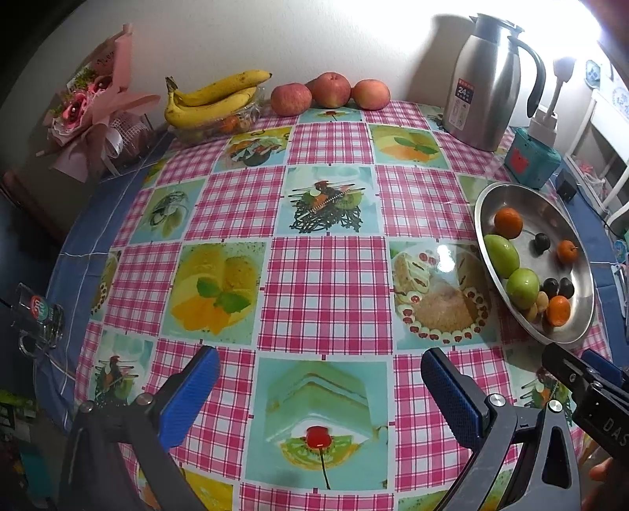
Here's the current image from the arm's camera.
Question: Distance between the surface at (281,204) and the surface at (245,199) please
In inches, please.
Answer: About 2.1 in

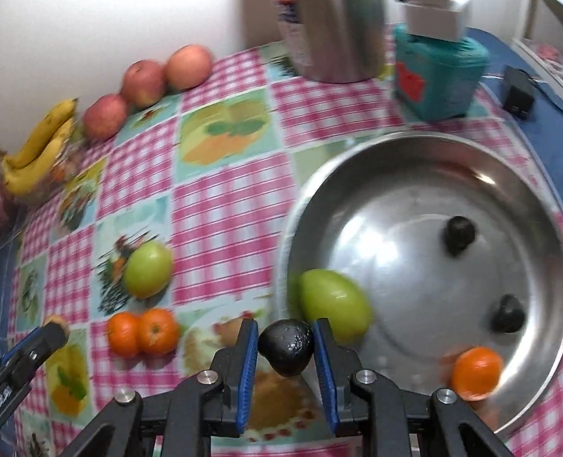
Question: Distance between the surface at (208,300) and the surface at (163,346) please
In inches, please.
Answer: About 2.1 in

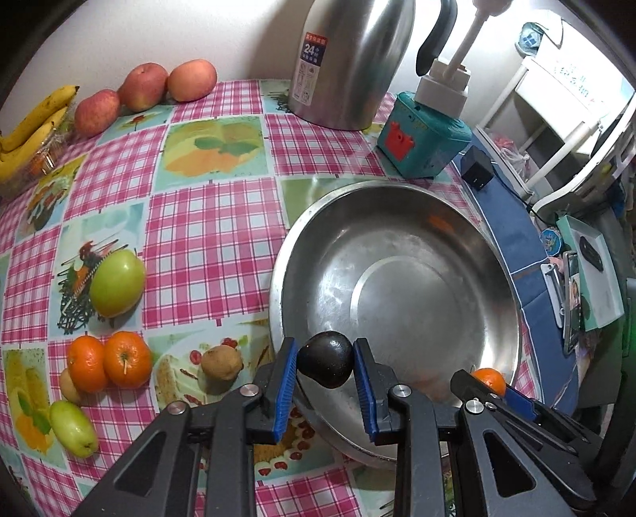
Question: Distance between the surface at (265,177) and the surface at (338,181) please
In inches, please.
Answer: About 2.8 in

